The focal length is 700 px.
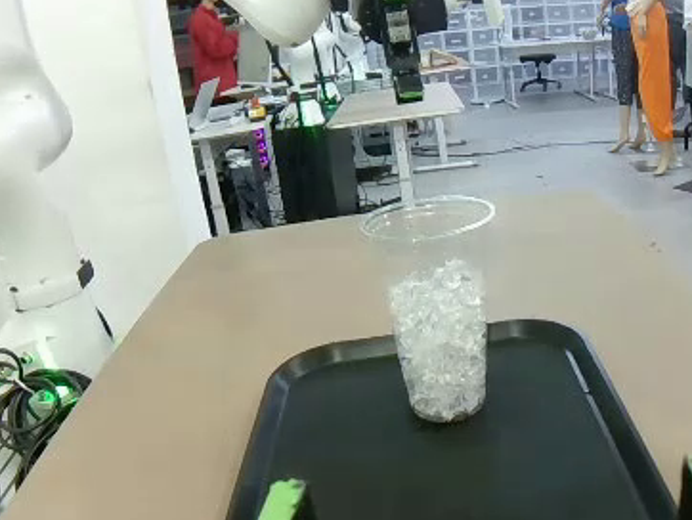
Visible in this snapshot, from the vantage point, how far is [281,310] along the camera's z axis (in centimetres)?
72.9

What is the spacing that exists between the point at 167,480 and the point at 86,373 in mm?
463

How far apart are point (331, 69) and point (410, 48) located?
10.395 feet

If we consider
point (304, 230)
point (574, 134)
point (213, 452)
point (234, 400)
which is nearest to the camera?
point (213, 452)

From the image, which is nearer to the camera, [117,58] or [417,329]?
[417,329]

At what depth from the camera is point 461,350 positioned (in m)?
0.46

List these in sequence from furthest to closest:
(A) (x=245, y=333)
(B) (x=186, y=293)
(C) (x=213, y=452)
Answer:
(B) (x=186, y=293), (A) (x=245, y=333), (C) (x=213, y=452)

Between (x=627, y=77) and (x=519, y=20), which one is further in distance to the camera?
(x=519, y=20)

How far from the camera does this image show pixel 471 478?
40.9 centimetres

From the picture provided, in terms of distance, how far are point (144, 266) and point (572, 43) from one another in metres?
4.81

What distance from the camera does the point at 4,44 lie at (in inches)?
29.54

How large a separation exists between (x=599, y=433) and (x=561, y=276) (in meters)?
0.27

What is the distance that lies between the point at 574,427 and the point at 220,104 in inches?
138.36

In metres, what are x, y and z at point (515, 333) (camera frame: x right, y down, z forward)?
(0.139, 0.061, 0.560)

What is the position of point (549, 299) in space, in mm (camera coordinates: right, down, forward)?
(188, 36, 627)

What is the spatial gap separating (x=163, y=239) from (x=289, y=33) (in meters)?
1.29

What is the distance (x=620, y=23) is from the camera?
4.46 metres

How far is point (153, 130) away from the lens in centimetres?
189.0

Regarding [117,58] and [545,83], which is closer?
[117,58]

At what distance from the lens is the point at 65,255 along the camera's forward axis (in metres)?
0.85

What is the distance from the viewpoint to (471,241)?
1.487ft

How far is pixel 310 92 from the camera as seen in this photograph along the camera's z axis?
3.14 metres

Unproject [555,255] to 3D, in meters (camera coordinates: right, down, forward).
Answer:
(0.224, -0.005, 0.725)
